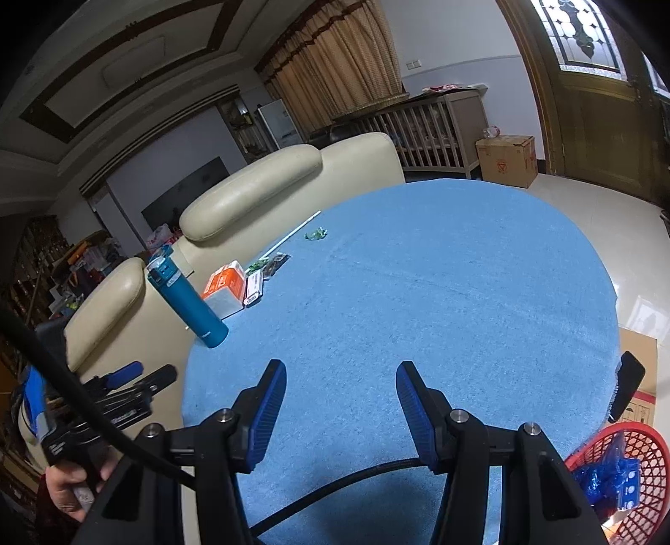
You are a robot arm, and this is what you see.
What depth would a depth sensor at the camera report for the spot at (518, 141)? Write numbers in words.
Sixty-two inches.
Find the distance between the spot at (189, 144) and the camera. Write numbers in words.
One hundred forty-six inches.
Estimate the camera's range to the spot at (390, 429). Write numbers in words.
Nine inches.
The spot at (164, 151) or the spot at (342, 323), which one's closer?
The spot at (342, 323).
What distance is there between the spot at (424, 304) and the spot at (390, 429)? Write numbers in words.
Seven inches.
